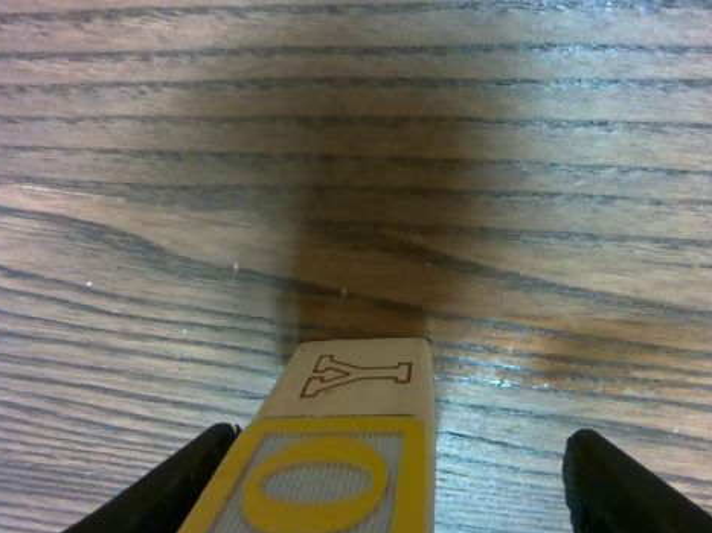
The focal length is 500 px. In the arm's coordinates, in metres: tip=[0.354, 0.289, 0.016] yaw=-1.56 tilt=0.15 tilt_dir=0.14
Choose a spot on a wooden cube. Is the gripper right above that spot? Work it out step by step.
Wooden cube: pixel (342, 466)
Going straight down, the gripper lands at: (419, 396)
Gap right in the image: about -0.010 m
Gap up in the image: about 0.013 m, ignoring height (the point only appears below the landing spot because of the viewpoint)
Image right, in the arm's axes = (cos(yaw), sin(yaw)) = (cos(-1.56), sin(-1.56)) = (0.011, -1.000)
Image up, in the arm's axes = (-sin(yaw), cos(yaw)) = (1.000, 0.011)
Move = gap right * image right + gap up * image up = -0.010 * (0.011, -1.000) + 0.013 * (1.000, 0.011) = (0.013, 0.010) m
Target = tip + move = (0.354, 0.289) + (0.013, 0.010) = (0.367, 0.299) m
Distance to move = sqrt(0.013^2 + 0.010^2) = 0.016 m
Lined up (within 0.02 m)? 0.016 < 0.02, so yes
